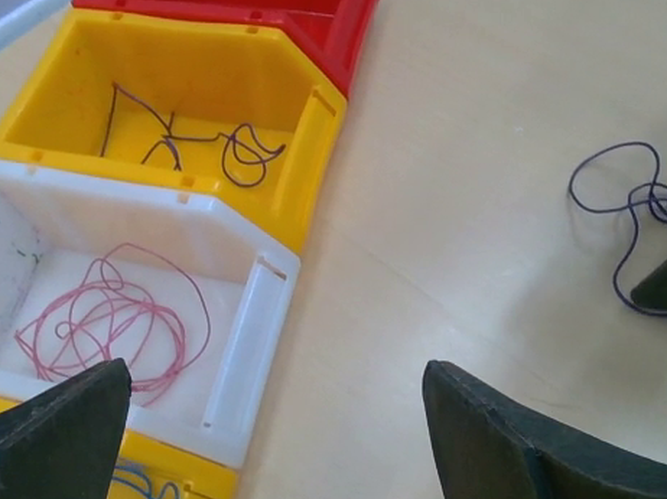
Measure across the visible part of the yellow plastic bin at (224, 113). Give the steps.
Actual size: about 17.9 cm
Edge pixels: (41, 63), (329, 154)
Apparent size = sqrt((329 - 41)^2 + (154 - 63)^2) = 302 px
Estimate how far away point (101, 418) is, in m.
0.13
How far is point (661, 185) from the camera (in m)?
0.35
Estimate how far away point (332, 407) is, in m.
0.31
